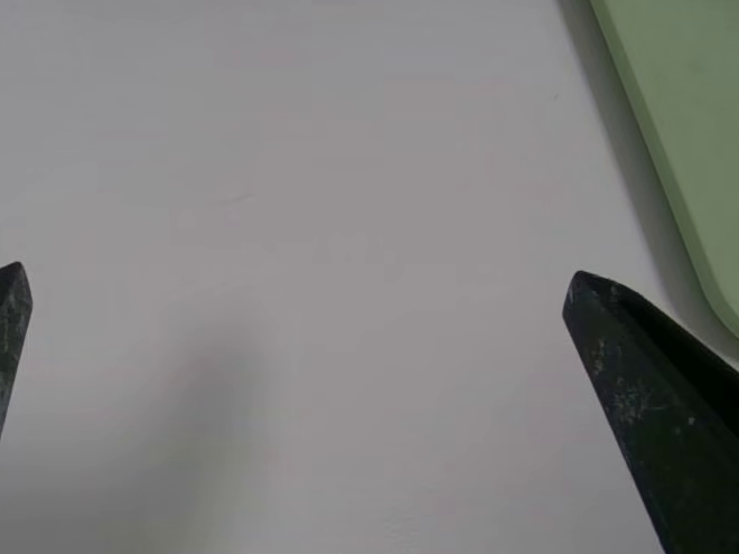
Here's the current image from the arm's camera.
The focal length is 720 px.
checking depth order, the surface at 690,490 or the surface at 357,255 nearer the camera?
the surface at 690,490
Tell me the distance from the camera to the surface at 187,450.
around 0.217 metres
From the camera's point of view, is the surface at 394,131 or the surface at 705,3 farther away?
the surface at 705,3
